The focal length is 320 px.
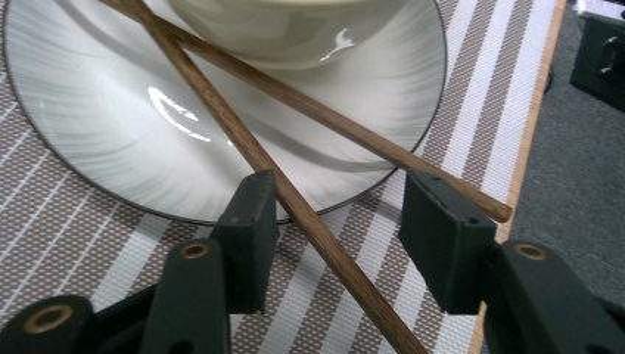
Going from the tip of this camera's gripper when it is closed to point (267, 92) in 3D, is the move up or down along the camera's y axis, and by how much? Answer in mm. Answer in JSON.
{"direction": "up", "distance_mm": 41}

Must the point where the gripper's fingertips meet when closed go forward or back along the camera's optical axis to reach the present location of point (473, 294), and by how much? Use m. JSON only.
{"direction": "back", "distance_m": 0.036}

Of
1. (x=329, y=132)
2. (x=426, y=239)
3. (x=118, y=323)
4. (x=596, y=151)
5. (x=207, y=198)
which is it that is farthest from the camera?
(x=596, y=151)

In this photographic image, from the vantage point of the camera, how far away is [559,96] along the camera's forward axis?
0.935 metres

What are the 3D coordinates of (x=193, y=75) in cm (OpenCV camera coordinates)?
(-3.9, -3.4, 10.7)

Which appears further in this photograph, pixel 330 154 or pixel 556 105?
pixel 556 105

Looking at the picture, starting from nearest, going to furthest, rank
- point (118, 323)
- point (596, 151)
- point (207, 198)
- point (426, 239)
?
1. point (118, 323)
2. point (426, 239)
3. point (207, 198)
4. point (596, 151)

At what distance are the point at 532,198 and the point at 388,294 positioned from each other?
34.61 inches

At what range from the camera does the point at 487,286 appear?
2.88 inches

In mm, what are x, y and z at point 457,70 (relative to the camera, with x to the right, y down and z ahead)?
(83, -61, 180)

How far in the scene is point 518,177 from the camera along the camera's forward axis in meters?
0.164

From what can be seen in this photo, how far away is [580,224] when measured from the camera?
0.825m

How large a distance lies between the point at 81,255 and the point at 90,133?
0.049 meters

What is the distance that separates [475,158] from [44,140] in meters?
0.183

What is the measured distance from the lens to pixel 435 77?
0.462 ft

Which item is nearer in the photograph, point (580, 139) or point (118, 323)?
point (118, 323)

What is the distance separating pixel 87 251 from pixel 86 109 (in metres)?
0.057

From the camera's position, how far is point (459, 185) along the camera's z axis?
10.3 cm

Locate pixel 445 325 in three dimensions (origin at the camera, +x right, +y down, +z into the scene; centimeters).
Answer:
(5.9, 6.4, 13.8)

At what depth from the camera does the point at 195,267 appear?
0.063m

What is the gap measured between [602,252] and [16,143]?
1.116m

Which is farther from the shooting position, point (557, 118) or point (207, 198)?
point (557, 118)

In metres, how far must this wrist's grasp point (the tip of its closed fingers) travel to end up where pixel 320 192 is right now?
0.017

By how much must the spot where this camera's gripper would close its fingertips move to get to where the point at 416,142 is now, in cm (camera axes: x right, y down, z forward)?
(3.3, -2.2, 1.5)

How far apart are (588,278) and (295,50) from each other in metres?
1.003

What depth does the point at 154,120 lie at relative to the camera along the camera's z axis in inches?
5.48

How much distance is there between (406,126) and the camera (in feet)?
0.456
